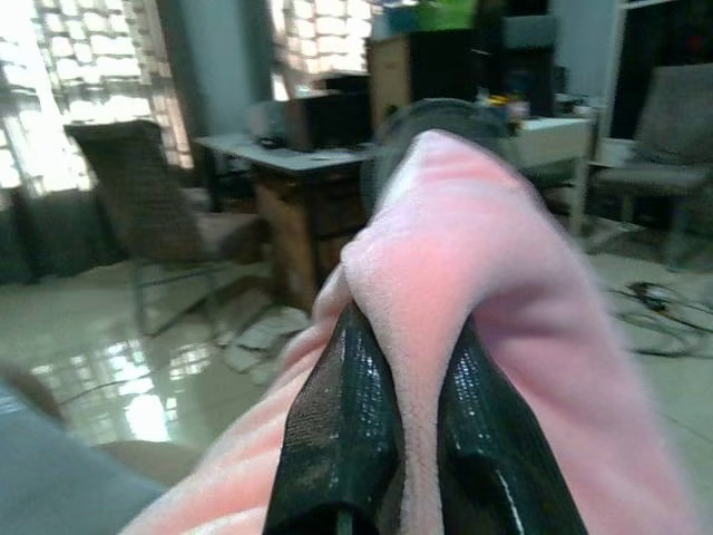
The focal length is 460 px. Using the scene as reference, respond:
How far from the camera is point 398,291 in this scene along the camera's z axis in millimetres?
71

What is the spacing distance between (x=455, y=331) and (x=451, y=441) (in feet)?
0.057

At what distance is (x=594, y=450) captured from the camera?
104 millimetres

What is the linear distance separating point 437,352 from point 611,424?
67 mm

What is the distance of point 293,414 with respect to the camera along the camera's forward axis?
6.4cm

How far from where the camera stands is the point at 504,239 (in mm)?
96

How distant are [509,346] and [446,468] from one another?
50mm

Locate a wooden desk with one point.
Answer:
[301, 191]

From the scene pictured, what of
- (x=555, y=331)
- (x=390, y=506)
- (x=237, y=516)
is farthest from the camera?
(x=555, y=331)

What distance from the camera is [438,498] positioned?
61 millimetres

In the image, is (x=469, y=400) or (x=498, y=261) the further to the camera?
(x=498, y=261)

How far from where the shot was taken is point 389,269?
0.244ft

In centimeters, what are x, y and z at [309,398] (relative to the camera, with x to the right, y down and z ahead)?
(-0.7, 1.8, 6.4)

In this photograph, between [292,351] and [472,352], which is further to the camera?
[292,351]

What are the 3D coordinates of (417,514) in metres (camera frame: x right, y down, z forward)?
(0.008, 0.034, 0.062)

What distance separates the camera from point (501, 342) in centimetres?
10.2

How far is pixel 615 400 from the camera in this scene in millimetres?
108

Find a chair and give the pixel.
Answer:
[145,213]
